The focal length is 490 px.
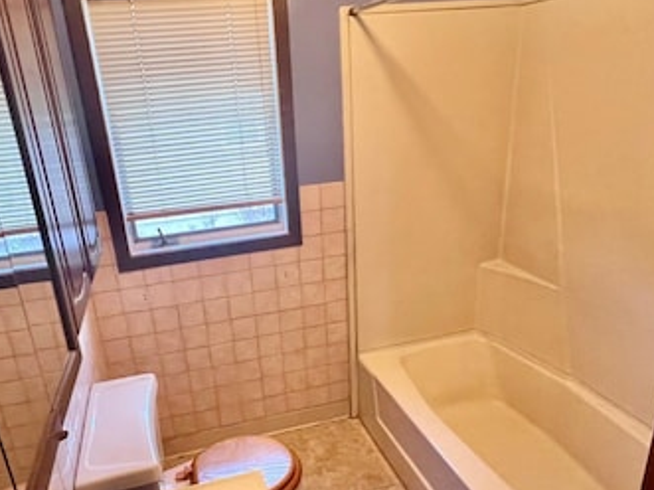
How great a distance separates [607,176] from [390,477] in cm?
148

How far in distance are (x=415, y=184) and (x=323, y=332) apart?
81 cm

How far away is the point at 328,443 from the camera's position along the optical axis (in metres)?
2.34

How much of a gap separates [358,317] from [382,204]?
0.54 m

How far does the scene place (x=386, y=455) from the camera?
7.28ft

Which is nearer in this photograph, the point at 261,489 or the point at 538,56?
the point at 261,489

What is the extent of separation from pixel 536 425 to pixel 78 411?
6.29 feet

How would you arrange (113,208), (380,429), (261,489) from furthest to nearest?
(380,429)
(113,208)
(261,489)

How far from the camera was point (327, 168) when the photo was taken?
2.16 metres

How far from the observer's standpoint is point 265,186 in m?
2.13

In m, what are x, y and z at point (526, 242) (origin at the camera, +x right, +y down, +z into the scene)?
(0.89, 0.00, 2.33)

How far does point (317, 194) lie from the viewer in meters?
2.16

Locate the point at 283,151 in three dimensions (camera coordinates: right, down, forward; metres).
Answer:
(-0.19, -0.38, 2.06)

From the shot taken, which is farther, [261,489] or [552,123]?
[552,123]

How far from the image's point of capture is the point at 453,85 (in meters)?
2.20

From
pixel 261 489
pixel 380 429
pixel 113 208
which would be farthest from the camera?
pixel 380 429

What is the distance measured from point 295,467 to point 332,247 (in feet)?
3.21

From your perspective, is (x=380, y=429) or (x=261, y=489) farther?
(x=380, y=429)

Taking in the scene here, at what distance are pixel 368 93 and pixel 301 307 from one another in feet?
3.19

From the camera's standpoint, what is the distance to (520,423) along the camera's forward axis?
2.28m

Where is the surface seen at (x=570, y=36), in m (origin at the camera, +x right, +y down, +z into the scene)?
(0.89, -0.76, 1.99)

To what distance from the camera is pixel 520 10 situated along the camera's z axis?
2.20 m

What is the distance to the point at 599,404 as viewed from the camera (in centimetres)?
198
